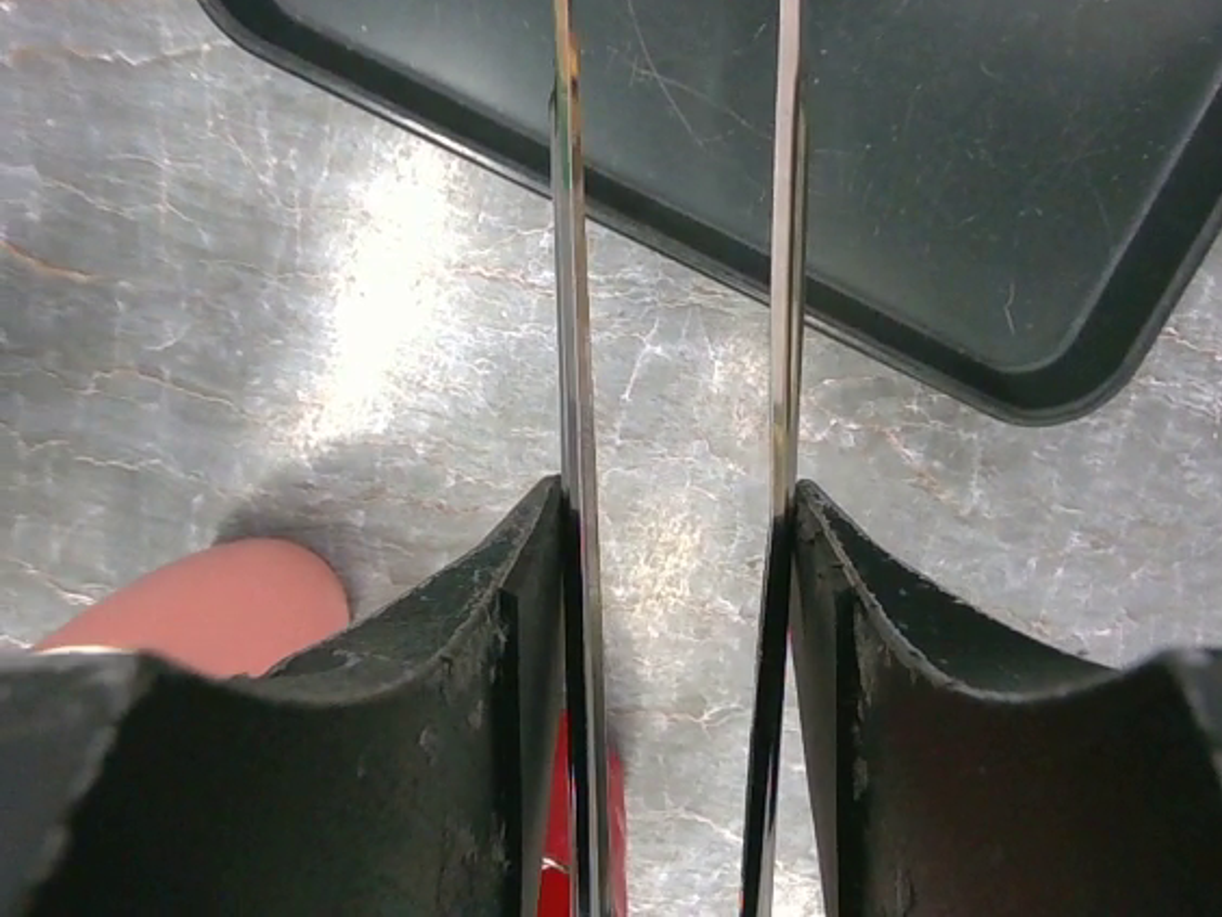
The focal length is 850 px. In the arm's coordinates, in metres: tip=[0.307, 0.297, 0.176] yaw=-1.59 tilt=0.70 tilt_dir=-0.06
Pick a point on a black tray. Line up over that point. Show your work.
Black tray: at (1062, 66)
Where the gripper would land: (664, 366)
Offset right in the picture: about 0.139 m
Offset up in the picture: about 0.105 m
Picture right, in the arm's axes = (cos(yaw), sin(yaw)) = (cos(-1.59), sin(-1.59)) = (-0.019, -1.000)
Picture up, in the arm's axes = (-sin(yaw), cos(yaw)) = (1.000, -0.019)
Move = offset right * picture right + offset up * picture up = 0.139 * (-0.019, -1.000) + 0.105 * (1.000, -0.019) = (0.102, -0.141) m
Target = tip + move = (0.307, 0.297) + (0.102, -0.141) = (0.409, 0.156) m
Distance to move = sqrt(0.102^2 + (-0.141)^2) = 0.174 m
Already lined up (within 0.02 m)? 0.174 >= 0.02, so no
